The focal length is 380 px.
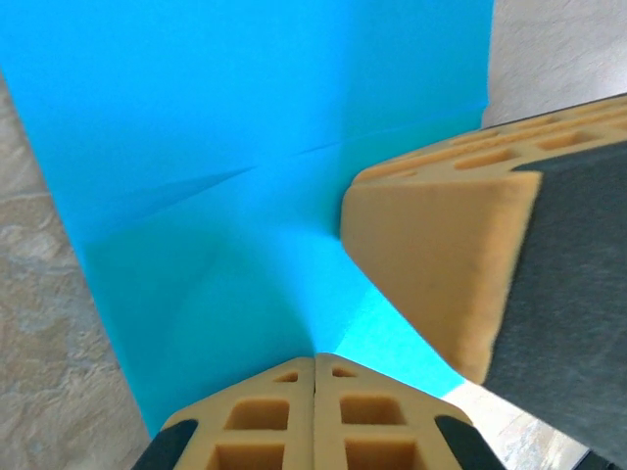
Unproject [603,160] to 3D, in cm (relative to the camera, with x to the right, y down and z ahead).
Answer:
(3.6, -0.9, 4.6)

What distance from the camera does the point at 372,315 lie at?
0.101 m

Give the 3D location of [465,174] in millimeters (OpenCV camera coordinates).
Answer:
(24, -9, 59)

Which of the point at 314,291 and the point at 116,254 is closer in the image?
the point at 116,254

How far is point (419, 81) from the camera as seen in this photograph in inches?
3.34

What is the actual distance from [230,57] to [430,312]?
0.054 meters

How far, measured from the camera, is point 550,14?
0.102 meters

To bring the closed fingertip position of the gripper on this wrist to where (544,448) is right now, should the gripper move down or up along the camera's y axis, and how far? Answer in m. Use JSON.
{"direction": "down", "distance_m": 0.106}

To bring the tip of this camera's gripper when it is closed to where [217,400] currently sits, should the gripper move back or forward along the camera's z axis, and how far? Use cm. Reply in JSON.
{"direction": "back", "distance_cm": 2.4}

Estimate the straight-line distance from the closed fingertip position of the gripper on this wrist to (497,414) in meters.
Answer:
0.132

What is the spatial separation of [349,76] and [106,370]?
0.234ft

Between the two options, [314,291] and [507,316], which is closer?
[507,316]

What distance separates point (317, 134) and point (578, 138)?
0.148 ft

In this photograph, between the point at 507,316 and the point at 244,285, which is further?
the point at 244,285

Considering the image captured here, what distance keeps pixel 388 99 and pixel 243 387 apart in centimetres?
6.7

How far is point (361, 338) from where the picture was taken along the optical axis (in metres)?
0.101

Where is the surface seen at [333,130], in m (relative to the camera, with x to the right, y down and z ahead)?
(0.005, -0.021, 0.077)

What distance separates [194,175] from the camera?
0.065 m

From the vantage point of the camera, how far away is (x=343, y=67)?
0.073 m

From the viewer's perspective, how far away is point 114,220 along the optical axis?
0.197ft

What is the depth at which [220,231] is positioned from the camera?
0.071 metres

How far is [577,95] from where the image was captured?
0.402ft

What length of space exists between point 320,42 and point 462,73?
41 millimetres

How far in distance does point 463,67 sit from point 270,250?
6.3 centimetres

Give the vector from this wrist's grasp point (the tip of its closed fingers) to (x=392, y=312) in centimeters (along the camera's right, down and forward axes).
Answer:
(2.2, -1.2, 1.2)
